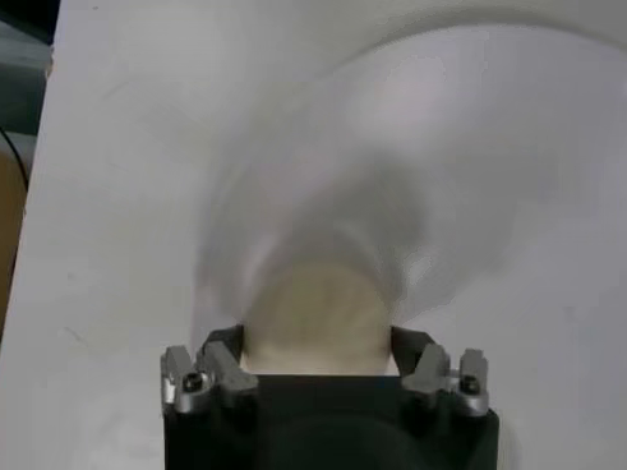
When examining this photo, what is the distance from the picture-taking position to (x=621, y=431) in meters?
0.24

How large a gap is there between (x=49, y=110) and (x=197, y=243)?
0.408 feet

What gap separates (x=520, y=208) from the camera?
0.24 meters

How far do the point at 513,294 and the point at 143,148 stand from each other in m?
0.23

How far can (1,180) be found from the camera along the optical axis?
1037mm

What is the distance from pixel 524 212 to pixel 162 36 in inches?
9.28

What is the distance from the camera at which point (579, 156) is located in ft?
0.76

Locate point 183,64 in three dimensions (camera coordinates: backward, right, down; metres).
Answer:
(-0.248, -0.078, -0.102)

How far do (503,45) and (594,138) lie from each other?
0.07 meters

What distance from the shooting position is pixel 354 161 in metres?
0.24

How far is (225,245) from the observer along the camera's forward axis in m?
0.23

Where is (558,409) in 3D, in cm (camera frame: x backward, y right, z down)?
(-24.3, 14.1, 10.0)

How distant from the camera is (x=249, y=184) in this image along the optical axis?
0.748 feet

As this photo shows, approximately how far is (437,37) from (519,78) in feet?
0.15

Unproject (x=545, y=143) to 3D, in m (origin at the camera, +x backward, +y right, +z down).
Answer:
(-0.230, 0.125, -0.049)

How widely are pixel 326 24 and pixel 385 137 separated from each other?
0.251 feet

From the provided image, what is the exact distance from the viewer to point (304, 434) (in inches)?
5.14

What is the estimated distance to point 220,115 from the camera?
24.7cm
